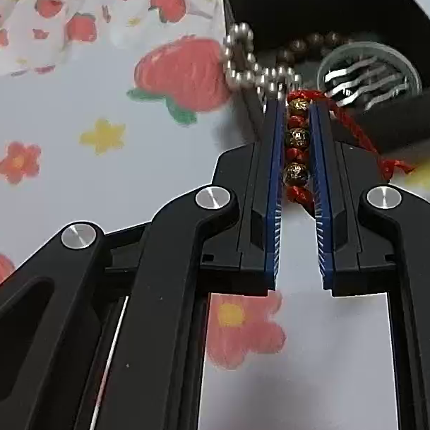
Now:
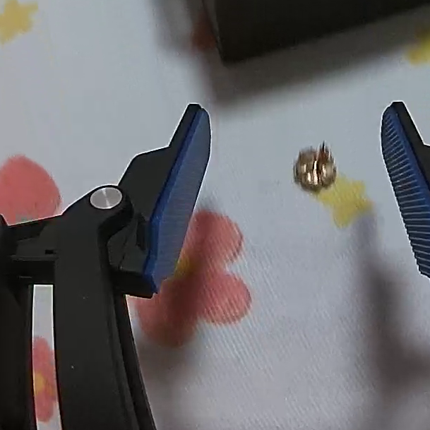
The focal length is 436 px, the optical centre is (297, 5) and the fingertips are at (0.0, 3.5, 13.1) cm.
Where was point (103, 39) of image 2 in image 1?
[180, 159]
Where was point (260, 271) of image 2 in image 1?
[292, 320]
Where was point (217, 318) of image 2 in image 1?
[261, 350]
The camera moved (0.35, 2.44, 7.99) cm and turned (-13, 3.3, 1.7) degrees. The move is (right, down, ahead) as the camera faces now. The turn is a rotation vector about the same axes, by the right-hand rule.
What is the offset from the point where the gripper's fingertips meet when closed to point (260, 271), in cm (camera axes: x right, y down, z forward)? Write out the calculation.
Match in image 1: (292, 320)
Lens distortion: too large to triangulate
Depth by eye ≈ 12.9 cm
Right of the camera ≈ -1.3 cm
Down from the camera ≈ 9.1 cm
Offset = (right, down, depth) − fingertips = (-1.3, 9.1, 12.9) − (0.0, 3.5, 13.1) = (-1.3, 5.6, -0.2) cm
Would the fingertips close on that exact spot? no
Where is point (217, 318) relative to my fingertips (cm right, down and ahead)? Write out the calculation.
Match in image 1: (261, 350)
Lens distortion: too large to triangulate
Depth by eye ≈ 11.6 cm
Right of the camera ≈ -2.7 cm
Down from the camera ≈ 10.4 cm
Offset = (right, down, depth) − fingertips = (-2.7, 10.4, 11.6) − (0.0, 3.5, 13.1) = (-2.7, 6.9, -1.5) cm
Would the fingertips close on that exact spot? no
